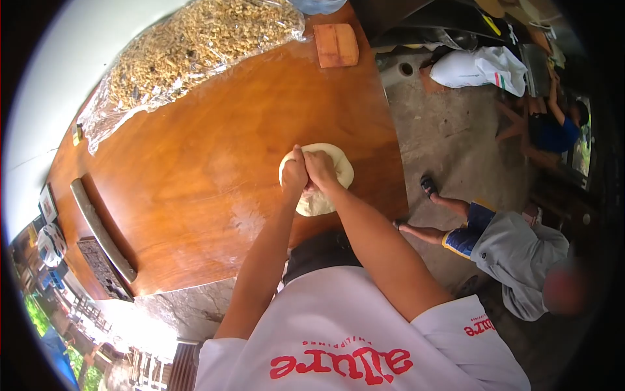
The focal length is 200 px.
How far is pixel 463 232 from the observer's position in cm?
100.4

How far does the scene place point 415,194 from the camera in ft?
4.996

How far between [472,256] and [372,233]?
1030 millimetres

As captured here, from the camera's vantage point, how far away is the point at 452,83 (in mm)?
1026

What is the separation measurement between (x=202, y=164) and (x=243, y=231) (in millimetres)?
239

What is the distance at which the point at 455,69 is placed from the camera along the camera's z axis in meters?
0.909

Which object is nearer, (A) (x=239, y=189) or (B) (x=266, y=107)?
(B) (x=266, y=107)

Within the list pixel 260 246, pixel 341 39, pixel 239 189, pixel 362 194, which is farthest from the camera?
pixel 362 194

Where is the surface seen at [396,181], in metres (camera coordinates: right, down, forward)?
(0.271, -0.040, 0.601)

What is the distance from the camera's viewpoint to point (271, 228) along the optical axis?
14.84 inches

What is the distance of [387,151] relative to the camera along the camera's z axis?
22.20 inches

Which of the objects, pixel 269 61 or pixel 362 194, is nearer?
pixel 269 61

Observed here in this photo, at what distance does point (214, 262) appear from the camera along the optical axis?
0.623m

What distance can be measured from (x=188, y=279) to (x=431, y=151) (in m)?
1.779

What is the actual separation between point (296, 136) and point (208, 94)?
0.272m

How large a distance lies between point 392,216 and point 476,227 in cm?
82.4

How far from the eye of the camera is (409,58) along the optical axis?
111.4 centimetres

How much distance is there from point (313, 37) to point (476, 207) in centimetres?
129.5

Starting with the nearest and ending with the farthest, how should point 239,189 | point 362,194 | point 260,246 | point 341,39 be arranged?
point 260,246
point 341,39
point 239,189
point 362,194

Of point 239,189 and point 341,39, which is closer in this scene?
point 341,39

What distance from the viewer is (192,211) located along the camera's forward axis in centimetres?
54.9

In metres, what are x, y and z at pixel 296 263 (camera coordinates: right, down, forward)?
(-0.041, 0.186, 0.519)

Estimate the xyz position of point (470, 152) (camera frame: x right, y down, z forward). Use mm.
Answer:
(1515, -392, 1440)
